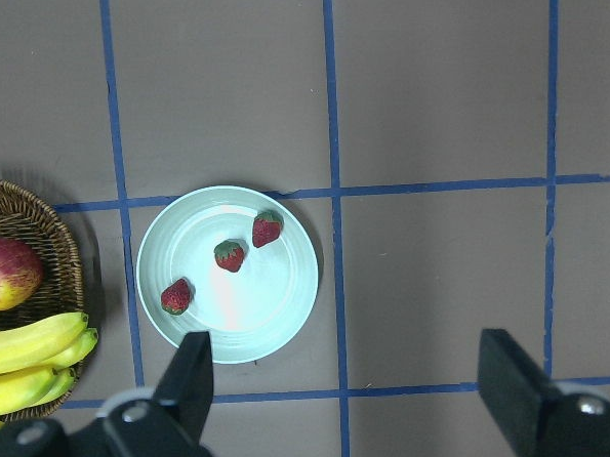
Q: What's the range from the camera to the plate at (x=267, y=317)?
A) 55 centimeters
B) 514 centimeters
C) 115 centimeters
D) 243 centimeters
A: A
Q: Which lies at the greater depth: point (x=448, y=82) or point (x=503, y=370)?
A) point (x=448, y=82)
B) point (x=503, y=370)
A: A
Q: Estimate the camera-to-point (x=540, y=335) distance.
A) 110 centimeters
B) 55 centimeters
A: B
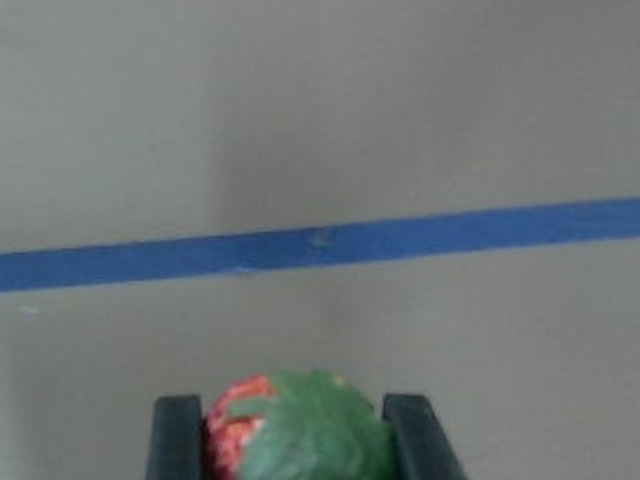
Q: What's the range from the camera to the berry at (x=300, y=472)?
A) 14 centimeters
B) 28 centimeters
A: A
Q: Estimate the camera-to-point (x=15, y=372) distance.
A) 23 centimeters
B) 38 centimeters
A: A
